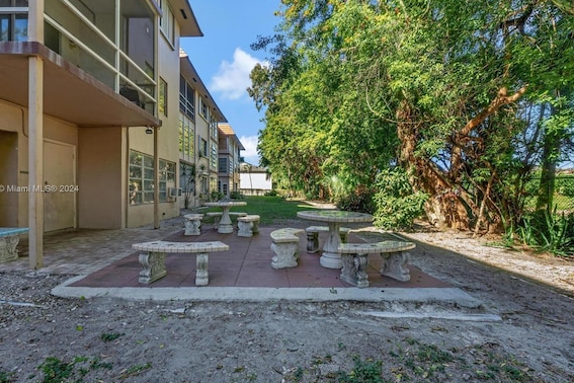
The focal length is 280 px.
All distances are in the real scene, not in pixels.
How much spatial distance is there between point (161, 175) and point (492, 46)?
33.4 feet

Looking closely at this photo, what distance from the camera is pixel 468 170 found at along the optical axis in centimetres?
809

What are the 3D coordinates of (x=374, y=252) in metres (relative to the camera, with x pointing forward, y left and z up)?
(3.56, -1.09, -0.77)

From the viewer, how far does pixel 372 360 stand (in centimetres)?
217

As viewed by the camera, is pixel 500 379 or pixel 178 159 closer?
pixel 500 379

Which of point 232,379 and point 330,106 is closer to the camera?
point 232,379

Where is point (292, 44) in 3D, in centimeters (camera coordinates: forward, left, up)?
(1105, -18, 593)

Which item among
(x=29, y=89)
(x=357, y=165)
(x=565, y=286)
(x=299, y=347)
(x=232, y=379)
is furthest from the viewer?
(x=357, y=165)

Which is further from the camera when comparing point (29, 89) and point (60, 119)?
point (60, 119)

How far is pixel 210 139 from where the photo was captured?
19.4 meters

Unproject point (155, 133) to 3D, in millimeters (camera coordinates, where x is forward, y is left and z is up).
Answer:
(7680, 3781, 1669)

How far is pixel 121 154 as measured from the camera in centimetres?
758

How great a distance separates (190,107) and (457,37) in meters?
13.2

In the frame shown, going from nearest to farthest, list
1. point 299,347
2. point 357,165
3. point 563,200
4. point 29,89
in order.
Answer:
point 299,347
point 29,89
point 563,200
point 357,165

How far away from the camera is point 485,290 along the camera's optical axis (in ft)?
12.7

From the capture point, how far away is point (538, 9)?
17.6 feet

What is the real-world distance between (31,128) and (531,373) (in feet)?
19.6

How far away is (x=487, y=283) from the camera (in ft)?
13.7

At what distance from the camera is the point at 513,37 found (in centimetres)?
558

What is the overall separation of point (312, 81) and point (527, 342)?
10.4 m

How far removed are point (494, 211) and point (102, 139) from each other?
1109 centimetres

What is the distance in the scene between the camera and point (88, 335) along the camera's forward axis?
2.34 metres

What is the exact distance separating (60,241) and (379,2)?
9.71 metres
